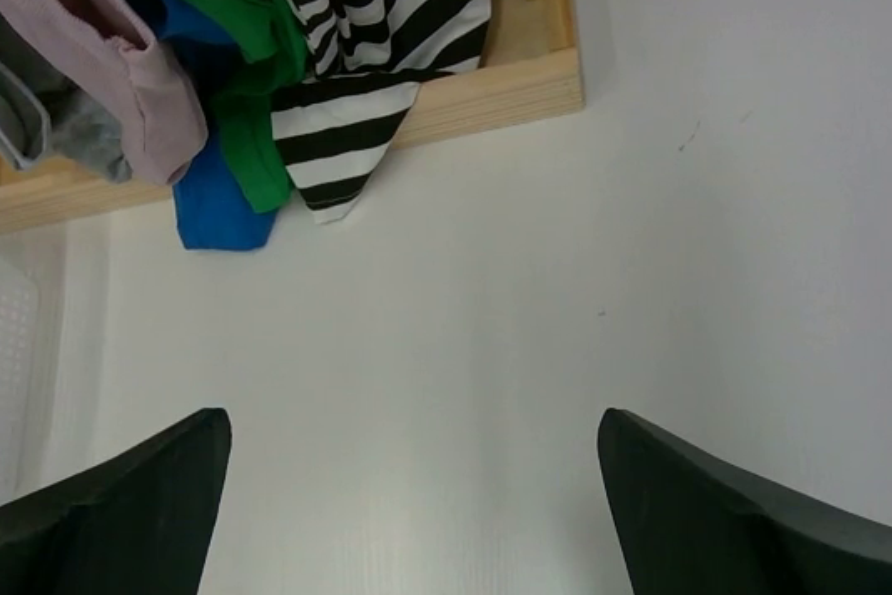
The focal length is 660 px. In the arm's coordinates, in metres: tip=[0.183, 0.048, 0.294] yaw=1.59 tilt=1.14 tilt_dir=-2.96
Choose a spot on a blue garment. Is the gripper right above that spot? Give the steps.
Blue garment: pixel (214, 214)
Where the gripper would land: (563, 475)
Error right in the image ≈ -0.244 m
Error up in the image ≈ 0.196 m
Image right, in the arm's axes = (cos(yaw), sin(yaw)) = (cos(1.59), sin(1.59)) = (-0.019, 1.000)
Image up, in the arm's axes = (-sin(yaw), cos(yaw)) = (-1.000, -0.019)
Move = error right × image right + error up × image up = -0.244 × (-0.019, 1.000) + 0.196 × (-1.000, -0.019) = (-0.191, -0.248) m
New position = tip + move = (0.183, 0.048) + (-0.191, -0.248) = (-0.008, -0.200) m
Length of the move = √((-0.191)² + (-0.248)²) = 0.313 m
Lined up (within 0.02 m)? 0.313 ≥ 0.02, so no
